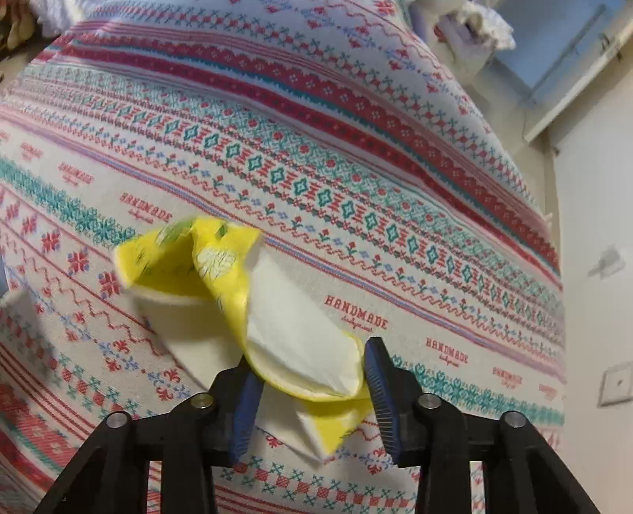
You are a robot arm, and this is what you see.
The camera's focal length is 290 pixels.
distance camera point [103, 351]

Maybe 11.6 centimetres.

Give me the depth of point [226, 216].

Point [226, 216] sits about 16.9 centimetres away.

Would point [433, 220] be farther from the viewpoint than point [339, 231]? True or false?

True

Depth reading at point [294, 62]?

17.7 centimetres or so.

Point [124, 199] from point [339, 231], distance?

14.0 centimetres or so.

